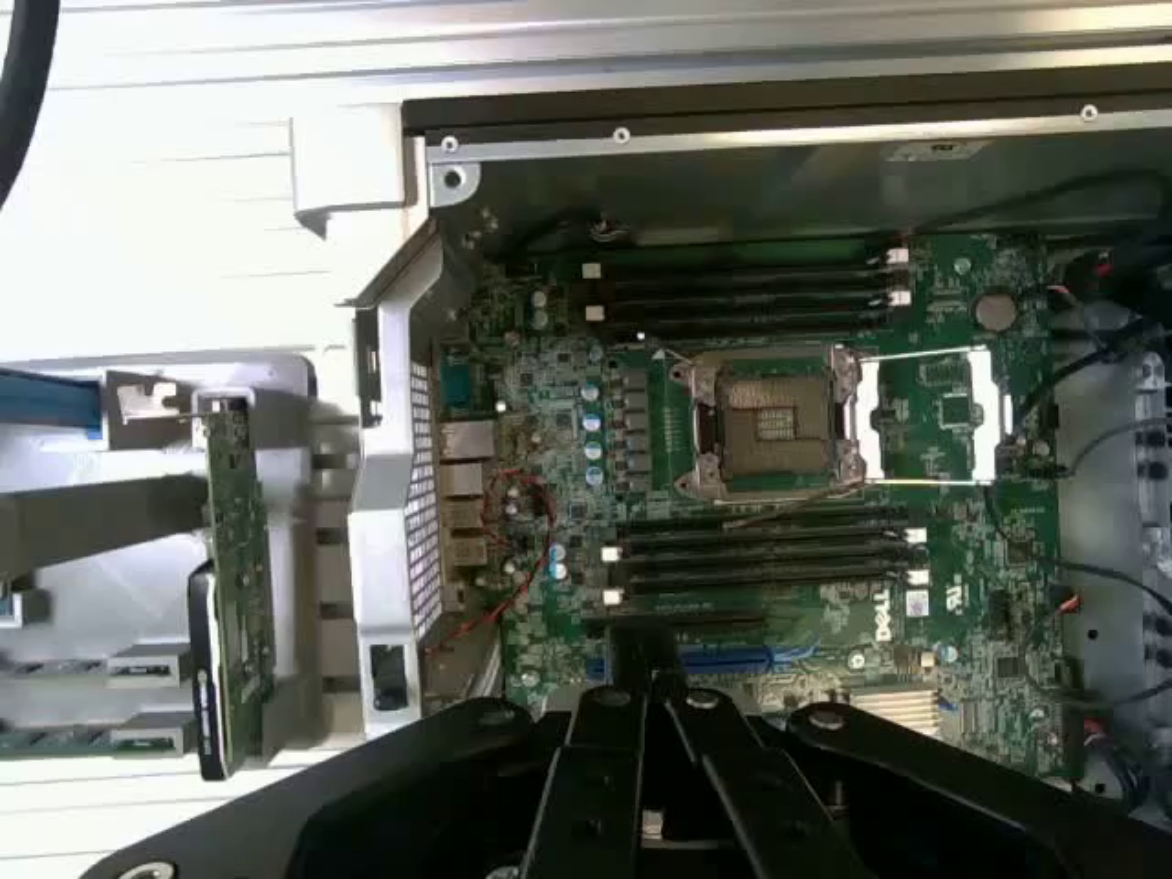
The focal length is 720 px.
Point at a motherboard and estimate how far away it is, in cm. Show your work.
Pixel: (735, 444)
Endpoints: (737, 247), (755, 702)
Size in pixels = √((755 - 737)² + (702 - 247)²) = 455 px
Real size ≈ 23.0 cm
Depth = focal length × real size / size in pixels = 720 × 23.0 / 455 = 36.4 cm
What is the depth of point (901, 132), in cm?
21.0
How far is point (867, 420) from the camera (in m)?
0.354
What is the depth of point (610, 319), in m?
0.354
